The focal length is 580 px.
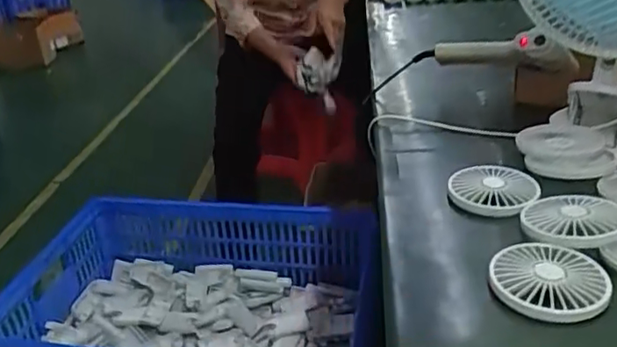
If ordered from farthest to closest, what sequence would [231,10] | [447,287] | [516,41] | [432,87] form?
[231,10] > [432,87] > [516,41] > [447,287]

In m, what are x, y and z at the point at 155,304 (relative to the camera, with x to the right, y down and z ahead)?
(-0.312, 0.267, 1.177)

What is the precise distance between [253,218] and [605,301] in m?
0.848

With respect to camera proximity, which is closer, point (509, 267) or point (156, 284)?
point (509, 267)

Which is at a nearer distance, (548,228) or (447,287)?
(447,287)

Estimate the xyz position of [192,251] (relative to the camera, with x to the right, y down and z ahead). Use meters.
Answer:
(-0.253, 0.170, 1.259)

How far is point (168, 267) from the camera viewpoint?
125.6 centimetres

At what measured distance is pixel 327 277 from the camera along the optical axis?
127.8 centimetres

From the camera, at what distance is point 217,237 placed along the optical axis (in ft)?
4.047

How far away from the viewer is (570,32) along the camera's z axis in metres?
0.756

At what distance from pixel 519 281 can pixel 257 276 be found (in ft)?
2.747

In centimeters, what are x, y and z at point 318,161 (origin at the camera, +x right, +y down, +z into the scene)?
(2.7, -3.5, 165.5)

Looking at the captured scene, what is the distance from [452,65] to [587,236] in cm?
41.8

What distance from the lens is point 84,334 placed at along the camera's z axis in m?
1.114

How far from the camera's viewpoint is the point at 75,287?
118.9 centimetres

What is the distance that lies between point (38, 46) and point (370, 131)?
1.966 metres

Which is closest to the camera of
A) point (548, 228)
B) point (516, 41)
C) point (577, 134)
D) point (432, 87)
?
point (548, 228)

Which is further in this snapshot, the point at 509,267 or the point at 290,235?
the point at 290,235

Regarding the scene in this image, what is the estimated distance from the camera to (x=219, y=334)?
1.133 metres

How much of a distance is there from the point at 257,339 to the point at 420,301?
29.91 inches

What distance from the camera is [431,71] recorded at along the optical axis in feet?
2.866

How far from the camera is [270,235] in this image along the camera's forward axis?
1250 millimetres

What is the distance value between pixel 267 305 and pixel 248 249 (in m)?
0.125
